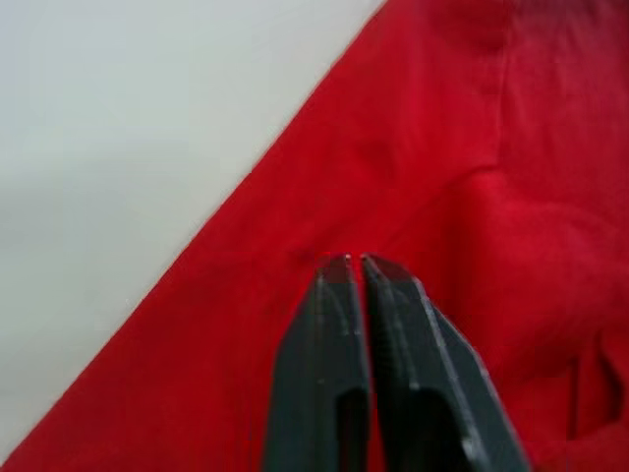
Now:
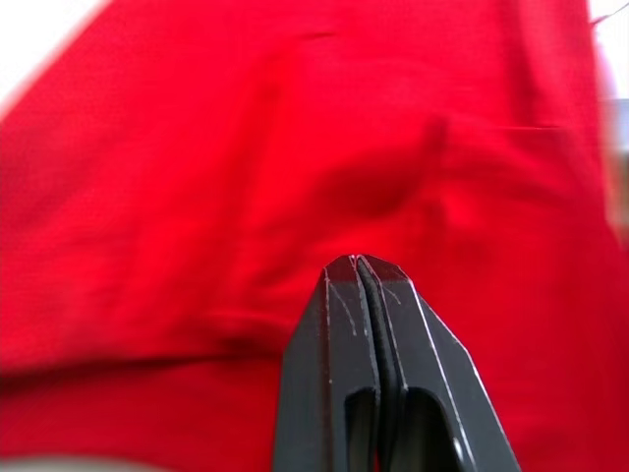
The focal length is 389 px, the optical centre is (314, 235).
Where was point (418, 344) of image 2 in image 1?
on the gripper
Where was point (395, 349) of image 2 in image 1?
on the gripper
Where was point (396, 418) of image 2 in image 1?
on the gripper
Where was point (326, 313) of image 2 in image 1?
on the gripper
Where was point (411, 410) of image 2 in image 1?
on the gripper
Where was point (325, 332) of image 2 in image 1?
on the gripper
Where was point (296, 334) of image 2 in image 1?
on the gripper
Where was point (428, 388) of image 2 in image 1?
on the gripper
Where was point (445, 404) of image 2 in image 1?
on the gripper
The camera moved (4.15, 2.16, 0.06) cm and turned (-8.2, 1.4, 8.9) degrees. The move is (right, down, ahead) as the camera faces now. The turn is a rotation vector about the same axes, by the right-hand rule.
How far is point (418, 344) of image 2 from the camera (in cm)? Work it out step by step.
In image 1: it moves with the camera, so can't triangulate
Depth ≈ 6.2 cm
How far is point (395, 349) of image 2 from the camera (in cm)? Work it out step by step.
In image 1: it moves with the camera, so can't triangulate
Depth ≈ 6.1 cm
